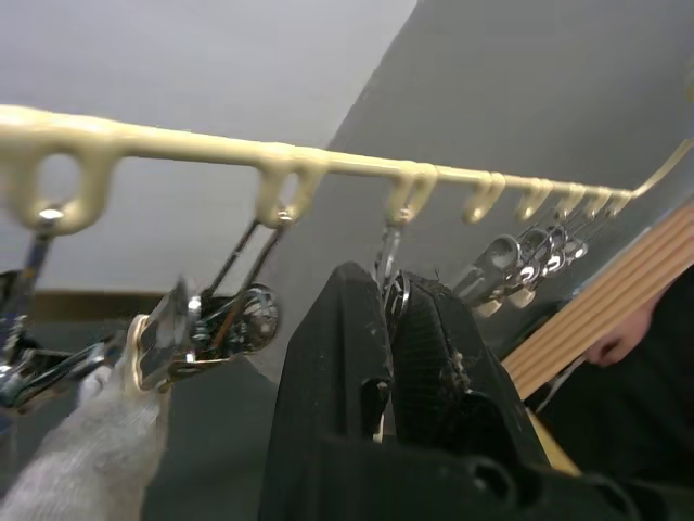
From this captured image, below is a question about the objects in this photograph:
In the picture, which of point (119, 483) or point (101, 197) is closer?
point (101, 197)

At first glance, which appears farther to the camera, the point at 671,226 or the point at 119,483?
the point at 671,226

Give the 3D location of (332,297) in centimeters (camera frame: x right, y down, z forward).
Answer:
(-0.2, 0.7, 8.1)

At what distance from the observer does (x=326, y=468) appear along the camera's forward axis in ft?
0.159

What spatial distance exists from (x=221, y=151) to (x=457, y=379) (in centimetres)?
5.9

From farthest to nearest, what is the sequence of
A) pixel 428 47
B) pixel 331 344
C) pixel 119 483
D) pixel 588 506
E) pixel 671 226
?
pixel 428 47, pixel 671 226, pixel 119 483, pixel 331 344, pixel 588 506

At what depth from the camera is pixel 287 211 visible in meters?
0.100

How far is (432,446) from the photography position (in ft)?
0.221

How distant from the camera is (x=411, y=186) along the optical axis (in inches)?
4.27

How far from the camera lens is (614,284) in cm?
41.3

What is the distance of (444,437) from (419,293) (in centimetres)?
2.9

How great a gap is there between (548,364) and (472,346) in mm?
471

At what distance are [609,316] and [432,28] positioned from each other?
0.676 m

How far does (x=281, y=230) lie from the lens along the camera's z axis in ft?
0.334

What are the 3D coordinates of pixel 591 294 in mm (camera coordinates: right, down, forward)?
(248, 36, 429)

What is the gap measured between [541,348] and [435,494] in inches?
19.38

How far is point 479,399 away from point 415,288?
2.9 centimetres

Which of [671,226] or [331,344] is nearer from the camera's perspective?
[331,344]

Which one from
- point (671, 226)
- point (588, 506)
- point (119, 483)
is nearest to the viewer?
point (588, 506)

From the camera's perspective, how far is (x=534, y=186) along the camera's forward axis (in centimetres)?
15.3

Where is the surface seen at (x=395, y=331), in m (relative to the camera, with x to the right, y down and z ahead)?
(0.010, 0.015, 0.086)

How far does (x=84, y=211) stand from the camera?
0.271 ft

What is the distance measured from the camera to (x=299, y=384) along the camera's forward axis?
0.065 metres
